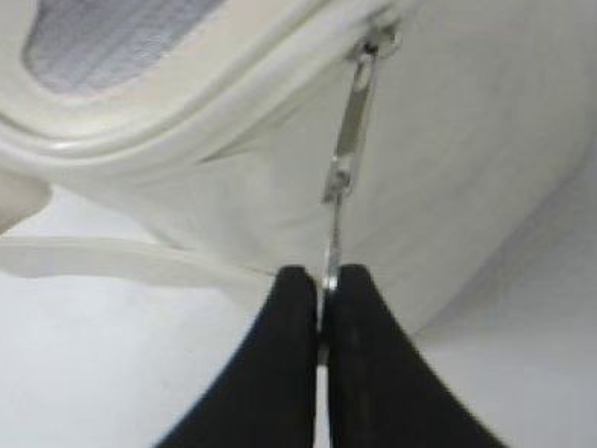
(1) Which sits closer to the camera, the spot at pixel (242, 441) or the spot at pixel (148, 319), in this frame?
Solution: The spot at pixel (242, 441)
(2) What's the depth of the spot at pixel (32, 362) in this frame? I need it in inches. No need to be exact.
Solution: ~10 inches
(3) How much is the distance from the spot at pixel (73, 336) to the spot at pixel (0, 360)? I need it in inches. No need to be exact.
Solution: ~1 inch
(4) Estimate the camera's range to the spot at pixel (0, 360). I need it in inches. No need to be exact.
Solution: ~11 inches
(5) Checking: how far is the spot at pixel (73, 336) from my camera right now? I need it in inches. No need to be exact.
Solution: ~10 inches
(6) Tell me the distance from the viewpoint to the spot at pixel (0, 306). I need it in inches. No need to be exact.
Solution: ~11 inches
